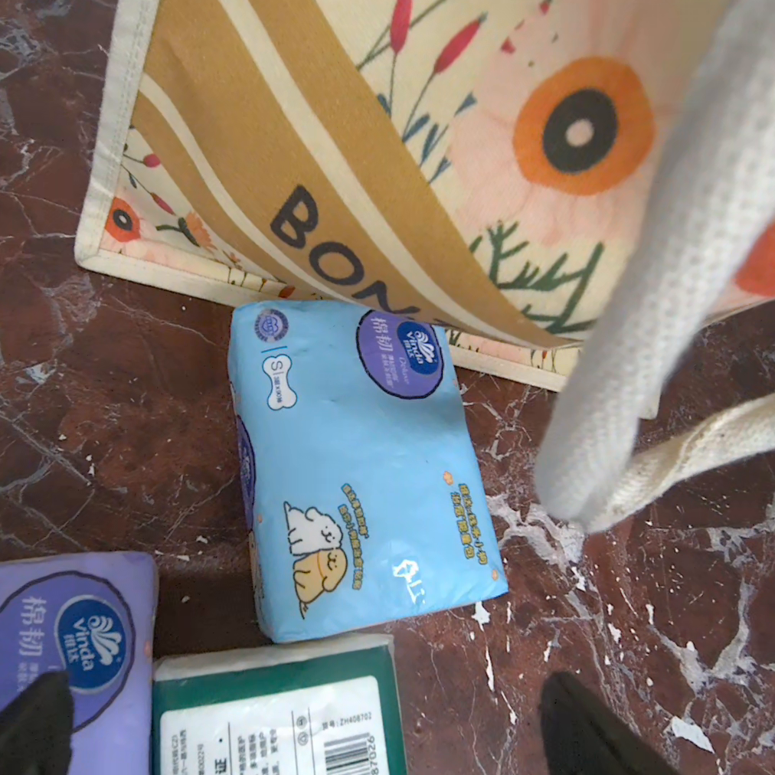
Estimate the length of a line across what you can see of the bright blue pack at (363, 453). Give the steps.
Real size ≈ 10.2 cm
Edge pixels: (242, 480), (466, 431)
Size in the image = √((466 - 242)² + (480 - 431)²) = 229 px
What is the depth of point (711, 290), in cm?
7.2
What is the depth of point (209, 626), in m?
0.235
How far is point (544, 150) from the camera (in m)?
0.116
